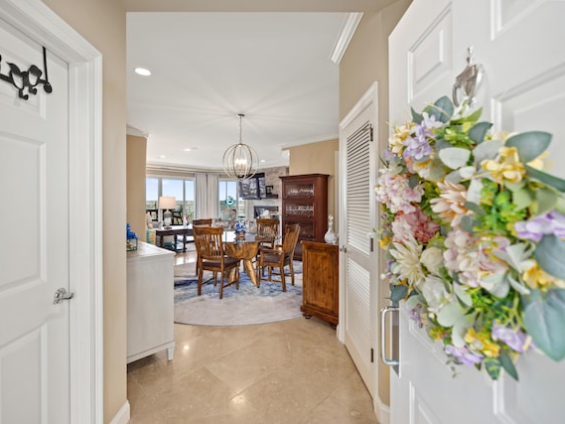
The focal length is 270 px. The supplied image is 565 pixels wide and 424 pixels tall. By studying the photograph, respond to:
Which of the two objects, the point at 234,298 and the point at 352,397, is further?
the point at 234,298

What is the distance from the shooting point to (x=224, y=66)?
2548mm

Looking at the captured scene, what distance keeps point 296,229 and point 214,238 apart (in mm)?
1240

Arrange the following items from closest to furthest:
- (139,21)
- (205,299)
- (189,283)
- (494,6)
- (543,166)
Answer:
(543,166) → (494,6) → (139,21) → (205,299) → (189,283)

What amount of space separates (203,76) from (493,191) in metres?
2.94

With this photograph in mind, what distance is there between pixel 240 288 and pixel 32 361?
3183mm

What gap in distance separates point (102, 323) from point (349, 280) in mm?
1828

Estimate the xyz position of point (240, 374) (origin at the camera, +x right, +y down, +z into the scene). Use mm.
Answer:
(-332, 1281, 2092)

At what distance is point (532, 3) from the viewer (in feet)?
1.45

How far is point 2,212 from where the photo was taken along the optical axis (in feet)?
3.13

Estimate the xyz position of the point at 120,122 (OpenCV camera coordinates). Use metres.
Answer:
(-0.96, -0.53, 1.55)

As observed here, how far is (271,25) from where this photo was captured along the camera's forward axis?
1984 mm

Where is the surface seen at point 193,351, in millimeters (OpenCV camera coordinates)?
(-826, 1279, 2434)

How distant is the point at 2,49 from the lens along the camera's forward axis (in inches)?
37.3

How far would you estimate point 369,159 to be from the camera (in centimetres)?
182

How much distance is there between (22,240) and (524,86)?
1.58 metres

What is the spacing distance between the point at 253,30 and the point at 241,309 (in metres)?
2.96

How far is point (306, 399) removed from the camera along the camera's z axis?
1847mm

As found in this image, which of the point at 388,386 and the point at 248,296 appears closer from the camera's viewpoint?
the point at 388,386

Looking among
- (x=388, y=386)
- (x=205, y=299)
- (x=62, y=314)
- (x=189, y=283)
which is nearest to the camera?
(x=62, y=314)

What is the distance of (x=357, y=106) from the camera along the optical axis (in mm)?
1975

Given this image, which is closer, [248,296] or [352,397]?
[352,397]

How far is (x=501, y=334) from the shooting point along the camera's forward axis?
0.42 m
